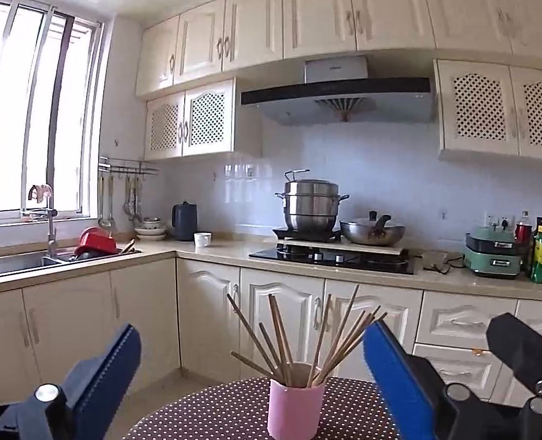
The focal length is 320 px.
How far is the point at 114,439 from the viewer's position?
1014 millimetres

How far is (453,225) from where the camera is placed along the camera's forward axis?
1494 millimetres

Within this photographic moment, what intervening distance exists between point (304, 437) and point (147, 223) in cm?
179.9

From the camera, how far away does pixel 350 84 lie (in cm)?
124.6

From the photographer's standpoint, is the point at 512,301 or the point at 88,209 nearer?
the point at 512,301

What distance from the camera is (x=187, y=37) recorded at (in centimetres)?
172.8

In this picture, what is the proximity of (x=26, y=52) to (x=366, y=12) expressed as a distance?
6.067ft

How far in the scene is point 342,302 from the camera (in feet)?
4.044

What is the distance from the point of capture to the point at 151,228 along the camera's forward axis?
6.395 feet

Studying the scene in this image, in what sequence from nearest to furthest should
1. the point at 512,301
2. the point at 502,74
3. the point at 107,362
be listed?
the point at 107,362 < the point at 512,301 < the point at 502,74

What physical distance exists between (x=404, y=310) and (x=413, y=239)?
59.4 cm

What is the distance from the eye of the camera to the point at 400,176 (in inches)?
63.68

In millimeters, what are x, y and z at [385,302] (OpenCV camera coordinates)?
(443, 311, 1151)

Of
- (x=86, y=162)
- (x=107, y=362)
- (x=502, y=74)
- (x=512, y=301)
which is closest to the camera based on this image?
(x=107, y=362)

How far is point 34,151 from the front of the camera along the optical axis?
143.6 centimetres

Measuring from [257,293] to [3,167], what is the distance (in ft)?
4.969

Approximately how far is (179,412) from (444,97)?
58.77 inches

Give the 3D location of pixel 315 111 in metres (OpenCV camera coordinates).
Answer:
(0.230, -0.556, 1.566)

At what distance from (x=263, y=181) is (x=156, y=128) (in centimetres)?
81.9

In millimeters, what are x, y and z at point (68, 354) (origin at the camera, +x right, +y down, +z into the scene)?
(-816, 538, 1025)

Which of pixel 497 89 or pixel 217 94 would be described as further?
pixel 217 94

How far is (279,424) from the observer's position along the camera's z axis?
39.6cm

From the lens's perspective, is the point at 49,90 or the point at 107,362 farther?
the point at 49,90
